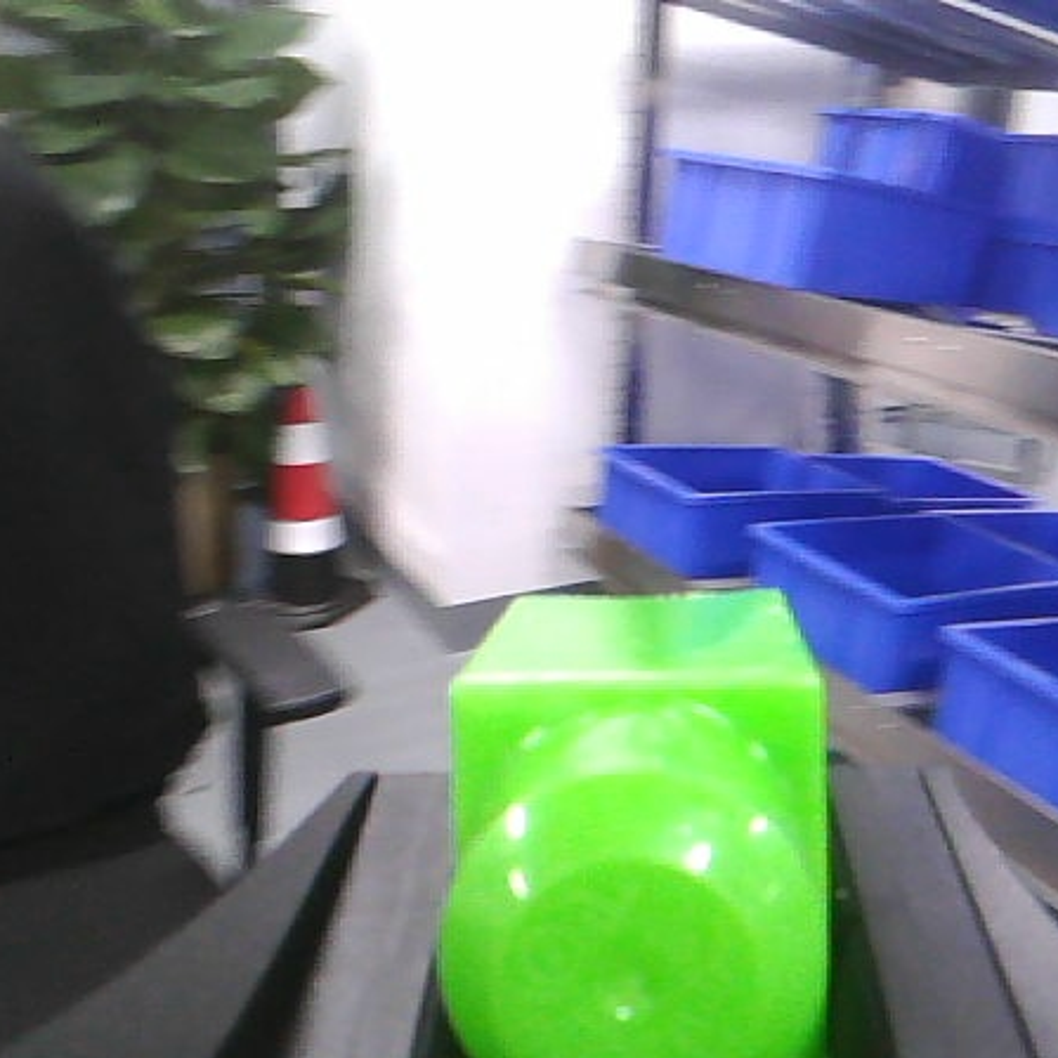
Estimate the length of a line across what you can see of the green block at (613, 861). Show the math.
Real size ≈ 2.7 cm
Opposite edges: (459, 861), (825, 861)
Apparent size = 825 - 459 = 366 px
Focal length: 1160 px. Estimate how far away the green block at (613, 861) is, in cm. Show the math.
Depth = focal length × real size / apparent size = 1160 × 2.7 / 366 = 8.6 cm
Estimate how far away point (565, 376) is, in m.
3.137
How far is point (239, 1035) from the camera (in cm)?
7.4
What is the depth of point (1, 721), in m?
1.042
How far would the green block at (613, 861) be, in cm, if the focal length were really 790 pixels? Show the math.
Depth = focal length × real size / apparent size = 790 × 2.7 / 366 = 5.8 cm
